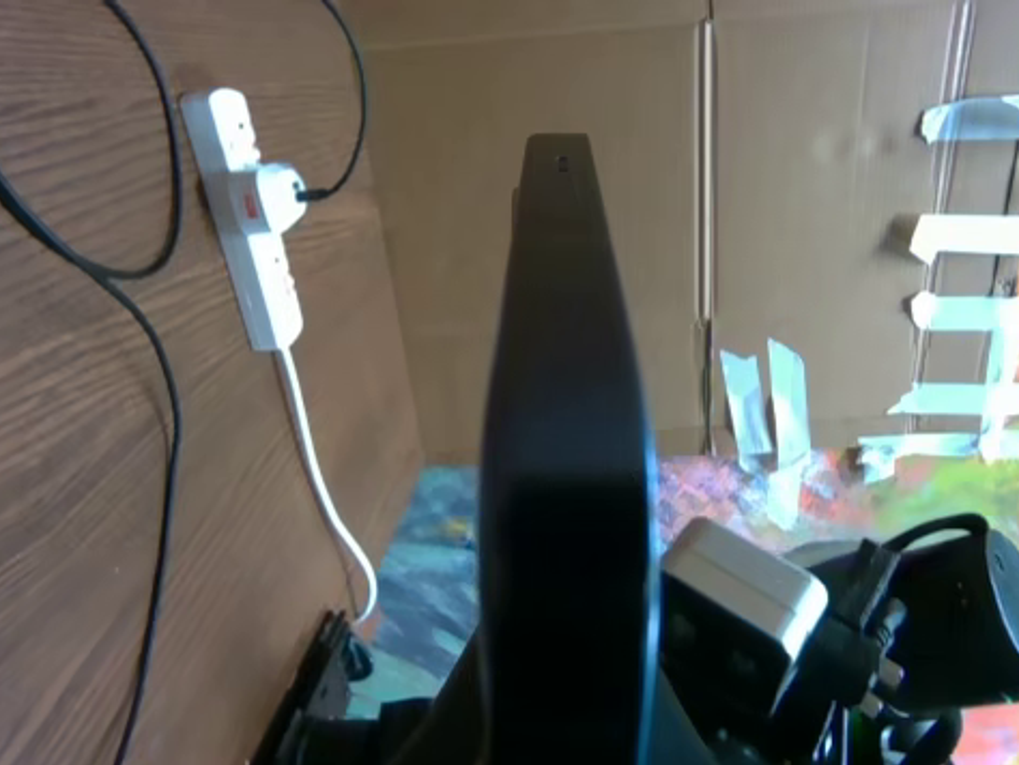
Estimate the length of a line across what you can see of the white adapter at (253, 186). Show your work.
True span ~ 20.2 cm
Endpoints: (225, 89), (296, 335)
Span in the image = sqrt((296 - 225)**2 + (335 - 89)**2) = 256 px
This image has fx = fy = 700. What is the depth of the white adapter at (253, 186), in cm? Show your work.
Distance from the camera = focal length * true span / span in the image = 700 * 20.2 / 256 = 55.2 cm
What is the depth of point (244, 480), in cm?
56.7
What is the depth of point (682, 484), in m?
1.099
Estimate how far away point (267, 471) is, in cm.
60.3
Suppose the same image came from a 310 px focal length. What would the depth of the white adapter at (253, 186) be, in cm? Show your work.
Distance from the camera = focal length * true span / span in the image = 310 * 20.2 / 256 = 24.5 cm
